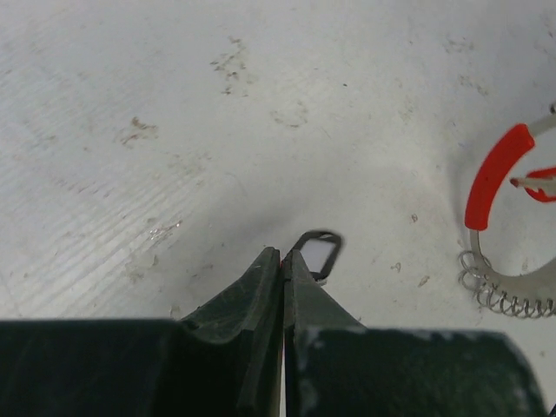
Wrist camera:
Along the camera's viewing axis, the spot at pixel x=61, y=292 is eight inches out.
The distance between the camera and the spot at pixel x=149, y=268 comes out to eight inches.
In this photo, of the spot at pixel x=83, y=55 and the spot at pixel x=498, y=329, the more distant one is the spot at pixel x=498, y=329.
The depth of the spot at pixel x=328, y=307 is three inches.
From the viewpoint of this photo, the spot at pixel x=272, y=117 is nine inches away.
